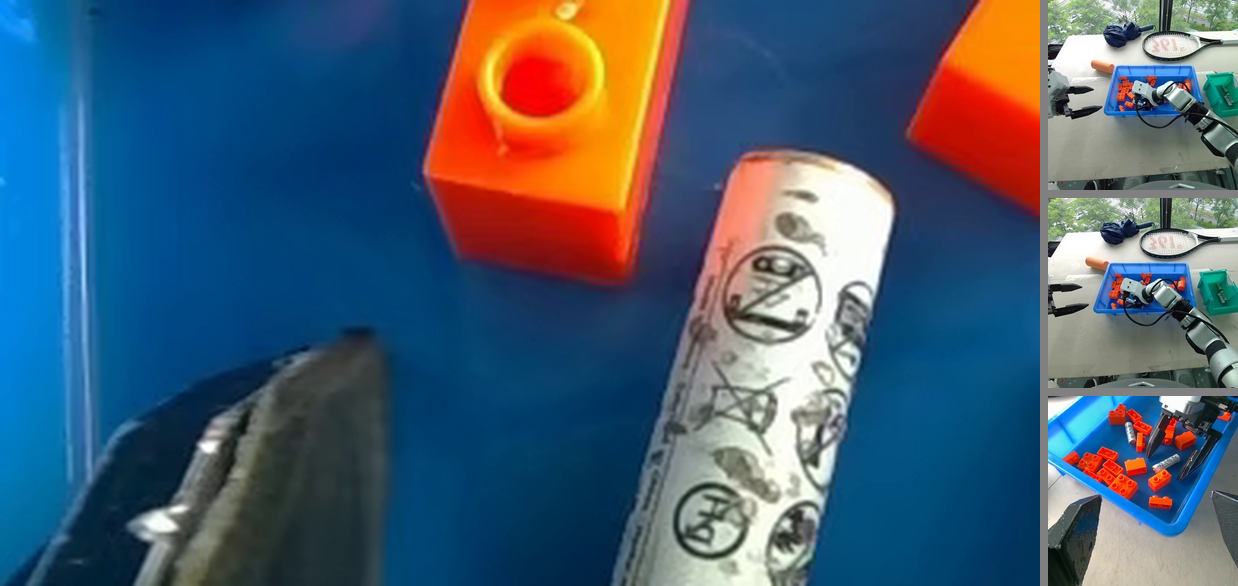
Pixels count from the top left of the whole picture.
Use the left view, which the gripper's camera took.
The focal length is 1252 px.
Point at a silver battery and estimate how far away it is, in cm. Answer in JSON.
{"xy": [744, 464], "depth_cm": 9.1}
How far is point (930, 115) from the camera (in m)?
0.109
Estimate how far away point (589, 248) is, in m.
0.105
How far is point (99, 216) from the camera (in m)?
0.114
